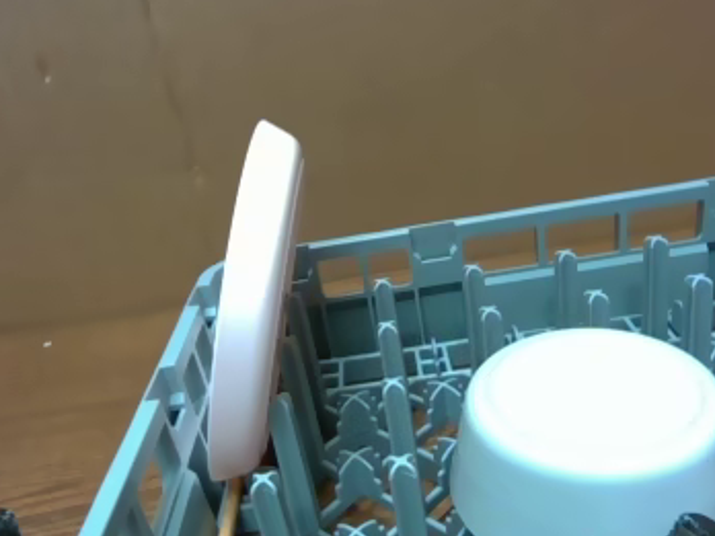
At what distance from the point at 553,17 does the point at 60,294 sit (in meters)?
0.508

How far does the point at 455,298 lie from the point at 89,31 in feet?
1.192

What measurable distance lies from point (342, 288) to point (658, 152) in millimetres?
328

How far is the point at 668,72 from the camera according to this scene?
22.40 inches

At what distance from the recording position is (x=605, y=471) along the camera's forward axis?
22.3cm

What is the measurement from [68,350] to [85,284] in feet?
0.230

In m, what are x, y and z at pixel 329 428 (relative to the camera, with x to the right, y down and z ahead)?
(-0.017, 0.097, 0.396)

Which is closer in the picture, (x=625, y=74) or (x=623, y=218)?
(x=623, y=218)

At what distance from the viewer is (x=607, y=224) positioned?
462mm

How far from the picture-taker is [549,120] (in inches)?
22.85

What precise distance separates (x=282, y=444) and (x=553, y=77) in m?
0.411

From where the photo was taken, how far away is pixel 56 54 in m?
0.546

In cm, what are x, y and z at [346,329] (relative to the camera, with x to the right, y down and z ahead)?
(-0.8, 4.3, 45.8)

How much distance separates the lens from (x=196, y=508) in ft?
1.002

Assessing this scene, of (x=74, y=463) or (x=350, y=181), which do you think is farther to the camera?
(x=350, y=181)

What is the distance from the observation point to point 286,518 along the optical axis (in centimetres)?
25.1

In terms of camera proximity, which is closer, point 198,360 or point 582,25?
point 198,360

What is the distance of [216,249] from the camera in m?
0.620

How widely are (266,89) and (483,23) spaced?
185mm

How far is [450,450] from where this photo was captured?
1.178 feet

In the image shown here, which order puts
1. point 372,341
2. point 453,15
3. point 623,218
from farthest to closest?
1. point 453,15
2. point 372,341
3. point 623,218

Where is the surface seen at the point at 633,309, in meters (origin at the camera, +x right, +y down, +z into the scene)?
(0.182, 0.028, 0.442)

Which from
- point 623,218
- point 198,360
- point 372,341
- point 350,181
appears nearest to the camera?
point 198,360
